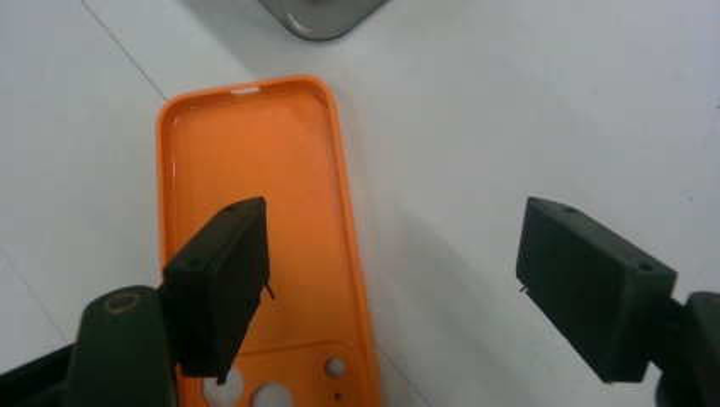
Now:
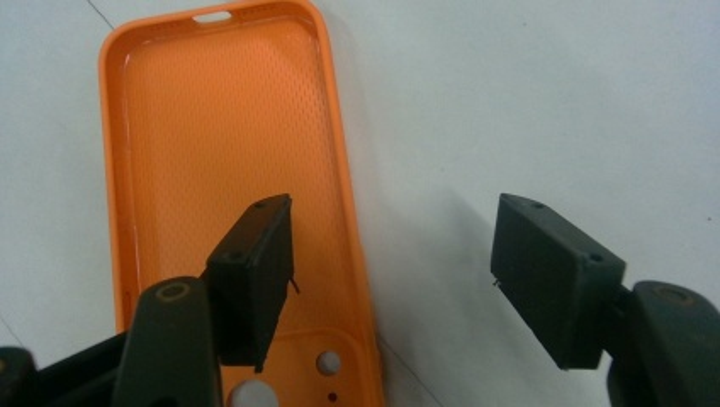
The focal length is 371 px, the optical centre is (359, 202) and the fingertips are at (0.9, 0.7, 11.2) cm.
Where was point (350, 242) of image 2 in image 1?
[352, 265]
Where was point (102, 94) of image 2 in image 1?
[158, 148]
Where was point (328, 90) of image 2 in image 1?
[335, 145]
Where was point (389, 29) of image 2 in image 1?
[383, 100]
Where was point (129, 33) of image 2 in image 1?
[181, 102]
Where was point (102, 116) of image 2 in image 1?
[157, 165]
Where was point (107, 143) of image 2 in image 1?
[160, 186]
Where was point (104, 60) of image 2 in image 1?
[160, 122]
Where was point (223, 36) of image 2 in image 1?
[252, 104]
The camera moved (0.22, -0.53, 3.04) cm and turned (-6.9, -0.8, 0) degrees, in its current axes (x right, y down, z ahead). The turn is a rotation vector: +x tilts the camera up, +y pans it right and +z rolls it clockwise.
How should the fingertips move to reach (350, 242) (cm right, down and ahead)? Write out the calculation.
Same point in image 1: (352, 265)
Lens distortion: small
With the camera's turn undone = (352, 265) rotated by (6.9, 0.8, 0) degrees = (357, 220)
Parallax in y = 220 - 242 = -22 px
Pixels from centre = 220 - 202 = 18 px
Depth = (focal length × move down - pixels from centre × move ahead) / parallax = (371 × (-0.53) - 18 × 3.04) / (-22) = (-196.63 - 54.72) / (-22) = -251.35 / (-22) = 11.4 cm
Right of the camera = (x - centre x) × depth / focal length = (350 - 359) × 11.4 / 371 = -0.3 cm
Down from the camera = (y - centre y) × depth / focal length = (242 - 202) × 11.4 / 371 = 1.2 cm
Offset = (right, down, depth) - fingertips = (-0.3, 1.2, 11.4) - (0.9, 0.7, 11.2) = (-1.2, 0.5, 0.2) cm
If I closed now, would that point be between the fingertips? yes
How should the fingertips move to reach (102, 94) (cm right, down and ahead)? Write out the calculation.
Same point in image 1: (158, 148)
Lens distortion: small
With the camera's turn undone = (158, 148) rotated by (6.9, 0.8, 0) degrees = (160, 102)
Parallax in x = 160 - 102 = 58 px
Pixels from centre = 160 - 359 = -199 px
Depth = (focal length × move right - pixels from centre × move ahead) / parallax = (371 × 0.22 - (-199) × 3.04) / 58 = (81.62 - (-604.96)) / 58 = 686.58 / 58 = 11.8 cm
Right of the camera = (x - centre x) × depth / focal length = (102 - 359) × 11.8 / 371 = -8.2 cm
Down from the camera = (y - centre y) × depth / focal length = (94 - 202) × 11.8 / 371 = -3.4 cm
Offset = (right, down, depth) - fingertips = (-8.2, -3.4, 11.8) - (0.9, 0.7, 11.2) = (-9.1, -4.1, 0.6) cm
If I closed now, would that point be between the fingertips? no
